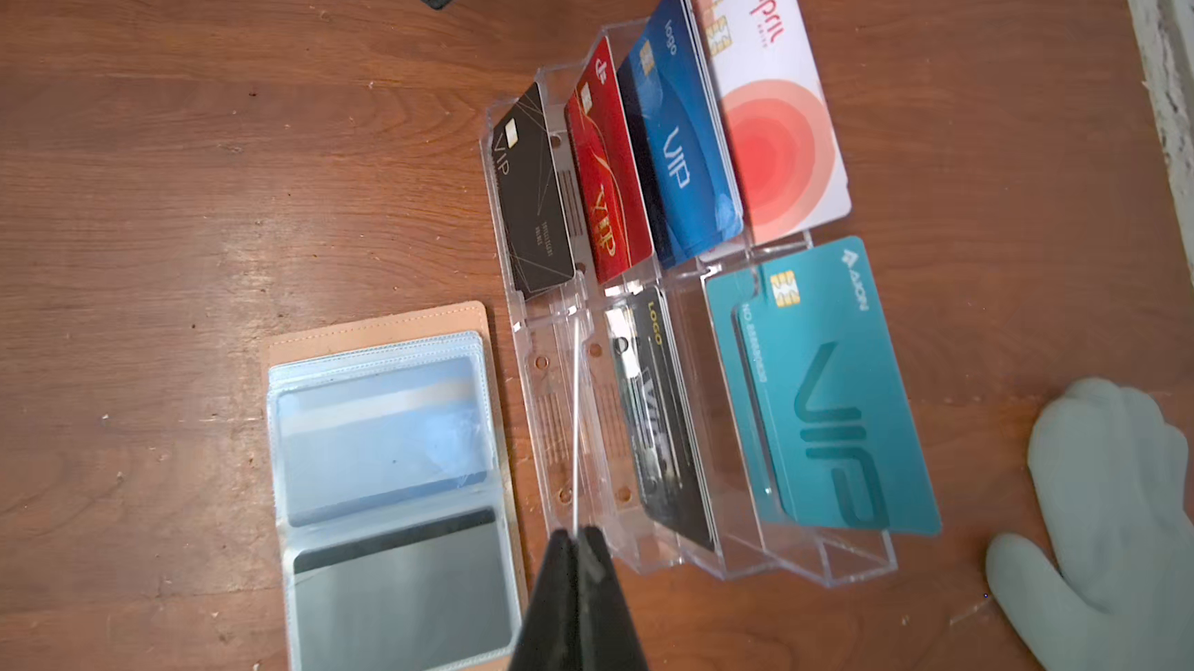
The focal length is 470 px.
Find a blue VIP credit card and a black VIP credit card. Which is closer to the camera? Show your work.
Blue VIP credit card: at (824, 422), depth ~ 15.5 cm
Black VIP credit card: at (673, 491), depth ~ 18.1 cm
Depths: 15.5 < 18.1
Closer to the camera: blue VIP credit card
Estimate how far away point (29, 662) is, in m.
0.193
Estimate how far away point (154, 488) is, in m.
0.209
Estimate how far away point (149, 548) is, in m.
0.205
